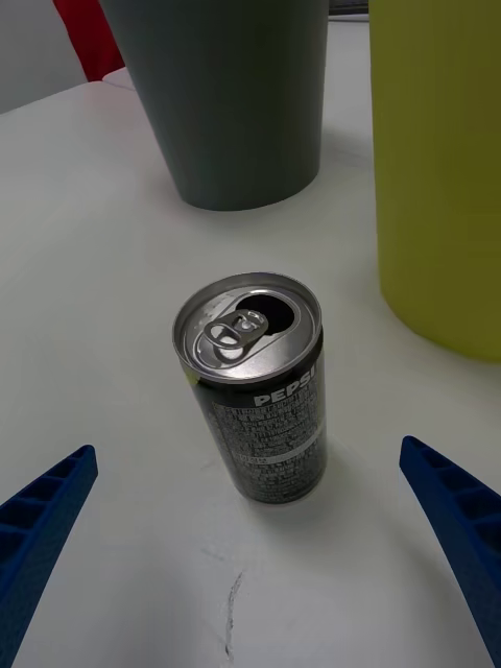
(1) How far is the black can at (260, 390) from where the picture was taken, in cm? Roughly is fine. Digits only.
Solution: 13
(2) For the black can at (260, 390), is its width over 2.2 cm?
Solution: Yes.
